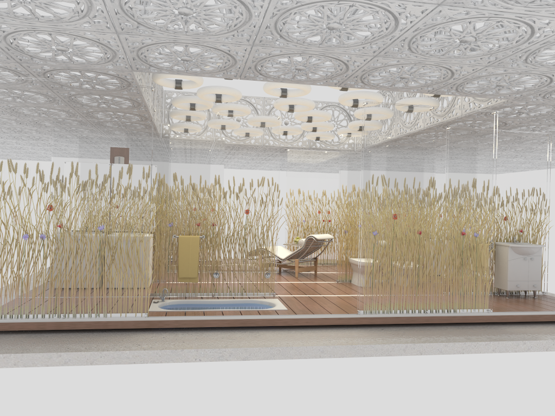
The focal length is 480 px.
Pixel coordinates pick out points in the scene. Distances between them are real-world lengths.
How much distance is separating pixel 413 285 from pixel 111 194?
3760 mm

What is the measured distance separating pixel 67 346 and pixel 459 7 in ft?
15.3

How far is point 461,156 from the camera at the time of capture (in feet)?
20.0

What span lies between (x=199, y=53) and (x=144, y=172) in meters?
1.48

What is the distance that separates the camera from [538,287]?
7364 mm

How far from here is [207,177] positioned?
676cm

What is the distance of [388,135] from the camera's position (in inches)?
233

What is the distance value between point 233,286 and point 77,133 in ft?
9.67

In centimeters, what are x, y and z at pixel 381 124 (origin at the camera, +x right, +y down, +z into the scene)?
(128, -103, 590)

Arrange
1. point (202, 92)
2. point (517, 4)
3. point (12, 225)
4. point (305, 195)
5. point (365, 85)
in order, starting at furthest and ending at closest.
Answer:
1. point (305, 195)
2. point (202, 92)
3. point (365, 85)
4. point (12, 225)
5. point (517, 4)

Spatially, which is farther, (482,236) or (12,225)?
(482,236)

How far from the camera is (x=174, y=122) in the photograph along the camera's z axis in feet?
21.9

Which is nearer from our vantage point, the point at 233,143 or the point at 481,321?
the point at 481,321

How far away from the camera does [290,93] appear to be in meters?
7.37

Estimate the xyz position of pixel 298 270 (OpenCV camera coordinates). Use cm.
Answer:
(40, 116, 894)

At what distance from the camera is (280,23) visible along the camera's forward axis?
3.93 metres

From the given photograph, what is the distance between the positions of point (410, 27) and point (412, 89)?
2.10 meters

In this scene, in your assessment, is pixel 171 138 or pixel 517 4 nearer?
pixel 517 4

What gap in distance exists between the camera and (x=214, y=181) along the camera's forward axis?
6773mm

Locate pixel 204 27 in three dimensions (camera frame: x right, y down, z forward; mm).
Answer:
(-624, -1531, 4084)

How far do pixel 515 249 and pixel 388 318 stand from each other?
2.68m

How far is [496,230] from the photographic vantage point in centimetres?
757

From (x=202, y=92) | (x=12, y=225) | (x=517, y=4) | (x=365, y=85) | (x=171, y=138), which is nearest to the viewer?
(x=517, y=4)
